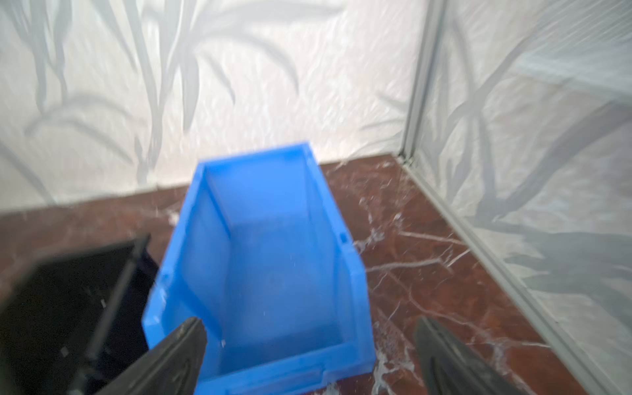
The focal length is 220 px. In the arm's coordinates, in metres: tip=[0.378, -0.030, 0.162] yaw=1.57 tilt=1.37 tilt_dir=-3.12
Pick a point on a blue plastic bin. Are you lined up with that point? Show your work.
Blue plastic bin: at (262, 269)
Going straight down, the gripper lands: below the picture
Error right in the picture ≈ -0.083 m
Error up in the picture ≈ 0.136 m
Picture right, in the arm's axes = (cos(yaw), sin(yaw)) = (cos(1.57), sin(1.57)) = (0.001, 1.000)
Picture up, in the arm's axes = (-sin(yaw), cos(yaw)) = (-1.000, 0.001)
Move = error right × picture right + error up × picture up = -0.083 × (0.001, 1.000) + 0.136 × (-1.000, 0.001) = (-0.136, -0.083) m
New position = tip + move = (0.378, -0.030) + (-0.136, -0.083) = (0.242, -0.113) m
Length of the move = √((-0.136)² + (-0.083)²) = 0.159 m
Lined up (within 0.02 m)? 0.159 ≥ 0.02, so no
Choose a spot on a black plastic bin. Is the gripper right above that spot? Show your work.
Black plastic bin: at (71, 328)
Going straight down, the gripper lands: below the picture
Error right in the picture ≈ -0.289 m
Error up in the picture ≈ 0.067 m
Picture right, in the arm's axes = (cos(yaw), sin(yaw)) = (cos(1.57), sin(1.57)) = (0.001, 1.000)
Picture up, in the arm's axes = (-sin(yaw), cos(yaw)) = (-1.000, 0.001)
Move = error right × picture right + error up × picture up = -0.289 × (0.001, 1.000) + 0.067 × (-1.000, 0.001) = (-0.067, -0.289) m
New position = tip + move = (0.378, -0.030) + (-0.067, -0.289) = (0.311, -0.319) m
Length of the move = √((-0.067)² + (-0.289)²) = 0.297 m
Lined up (within 0.02 m)? 0.297 ≥ 0.02, so no
